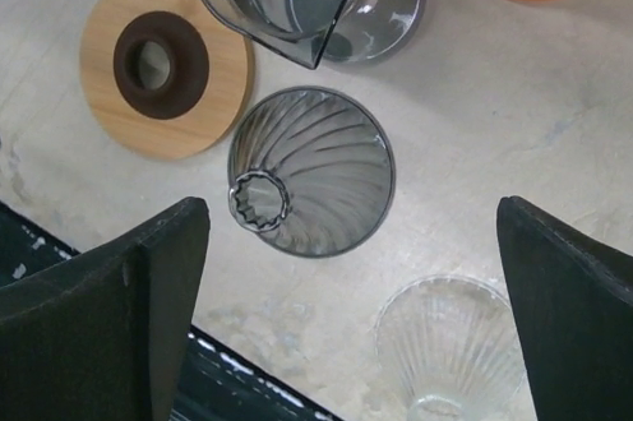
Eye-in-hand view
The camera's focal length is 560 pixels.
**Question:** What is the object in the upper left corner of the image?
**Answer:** It is a round, light wooden disc with a dark brown ring-shaped piece on it.

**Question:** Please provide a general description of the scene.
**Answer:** A pale, worn surface is seen from above, with a smoky grey ribbed cone near the centre and a clear ribbed cone at the lower right. A round wooden piece with a dark brown ring lies at the upper left, beside a transparent grey vessel that is cut off by the top edge. Two dark gripper fingers extend into view from the left and right sides.

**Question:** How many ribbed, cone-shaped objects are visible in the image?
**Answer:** There are two ribbed, cone-shaped objects visible.

**Question:** Measure the width of the smoky grey ribbed dripper located at (317,171) from the image. Give it in millimetres.
**Answer:** I'd estimate 107 mm.

